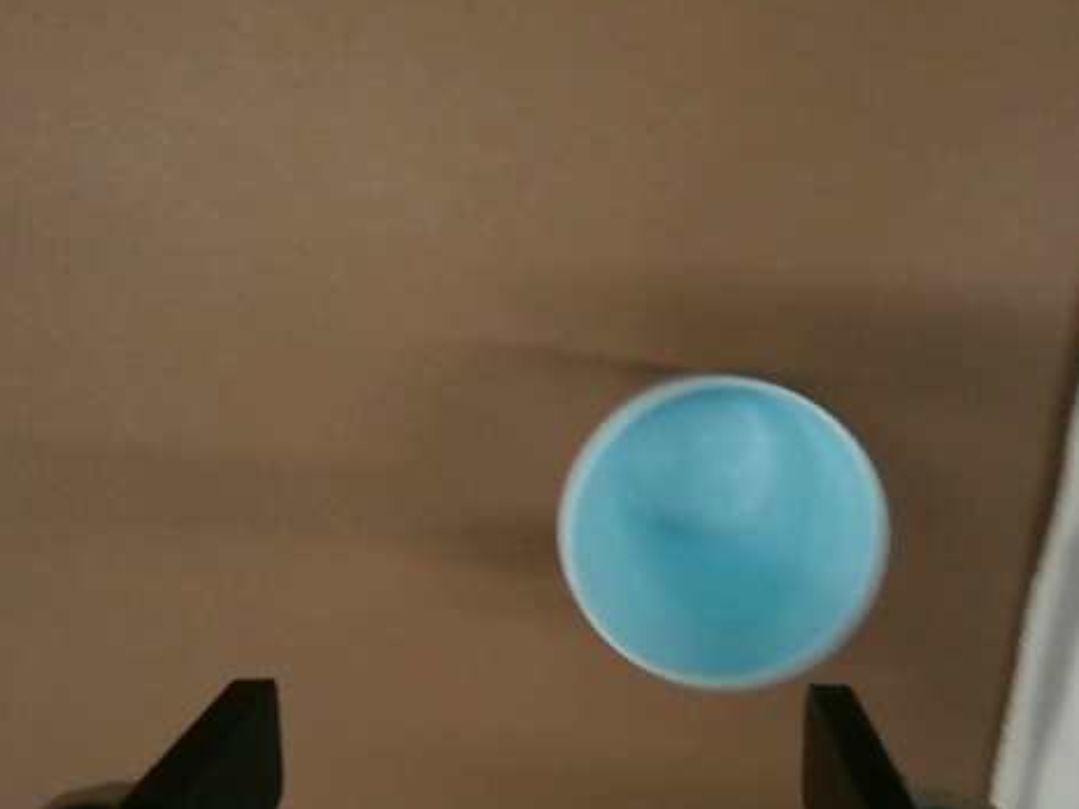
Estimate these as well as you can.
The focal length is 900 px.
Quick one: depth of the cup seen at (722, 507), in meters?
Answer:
It's roughly 0.29 m from the lens.
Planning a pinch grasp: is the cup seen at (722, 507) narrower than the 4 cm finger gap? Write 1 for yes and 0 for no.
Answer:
0
